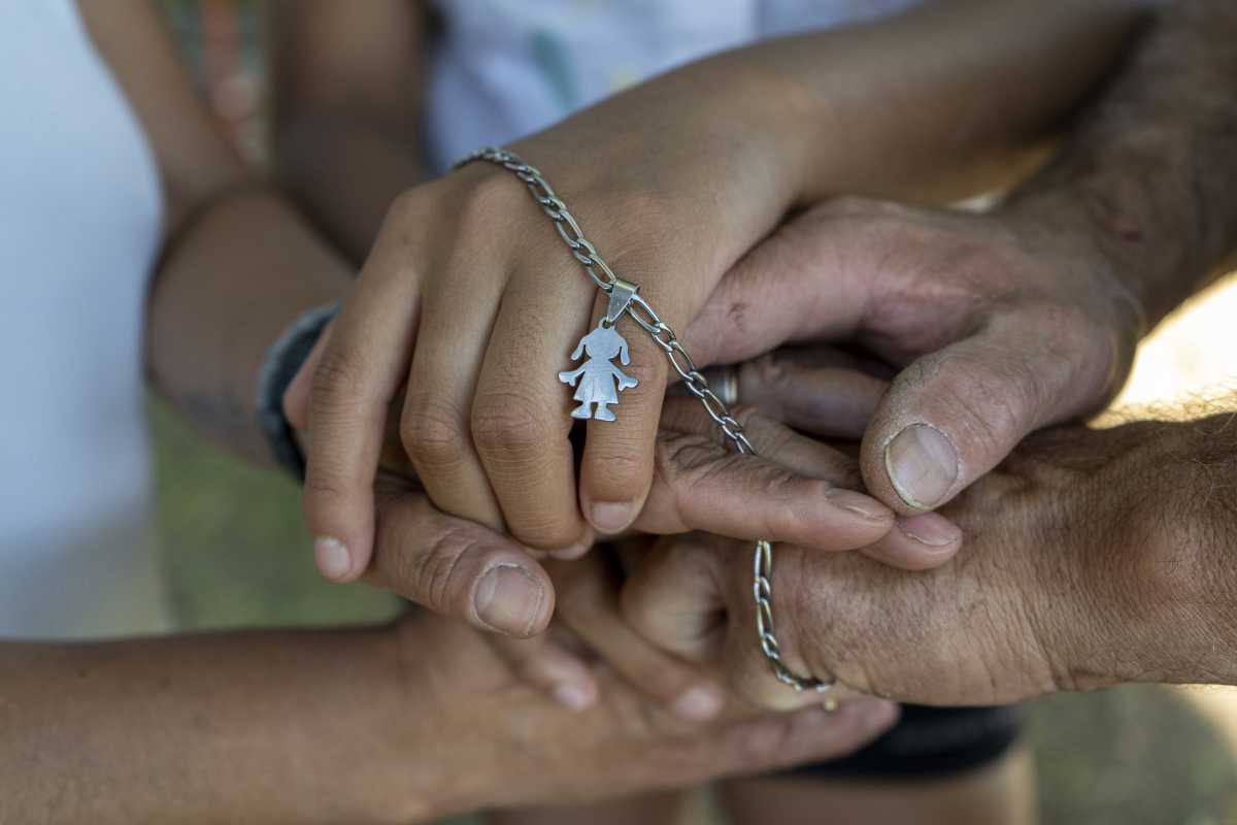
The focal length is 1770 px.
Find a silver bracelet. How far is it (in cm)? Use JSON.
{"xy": [611, 378], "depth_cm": 38.5}
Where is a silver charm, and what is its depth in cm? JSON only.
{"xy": [599, 360], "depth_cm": 38.7}
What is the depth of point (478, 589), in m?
0.398
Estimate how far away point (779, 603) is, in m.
0.419
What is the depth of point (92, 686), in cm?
44.4
